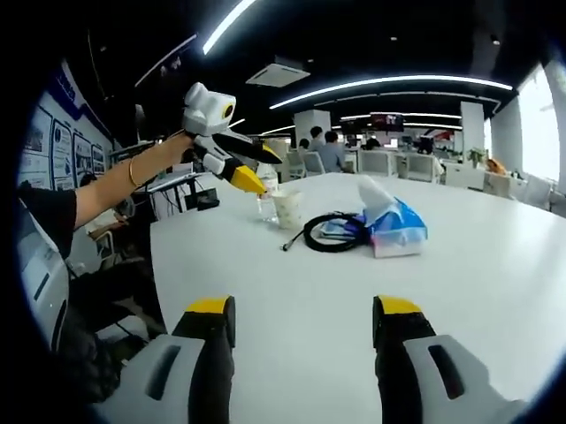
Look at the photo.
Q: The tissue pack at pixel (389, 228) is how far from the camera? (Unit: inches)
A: 11.3in
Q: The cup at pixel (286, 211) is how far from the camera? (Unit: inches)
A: 16.7in
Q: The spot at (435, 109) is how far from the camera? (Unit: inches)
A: 141.6in
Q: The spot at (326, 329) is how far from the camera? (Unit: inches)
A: 7.1in
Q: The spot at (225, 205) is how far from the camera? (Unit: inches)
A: 28.6in
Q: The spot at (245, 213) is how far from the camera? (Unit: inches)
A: 23.8in
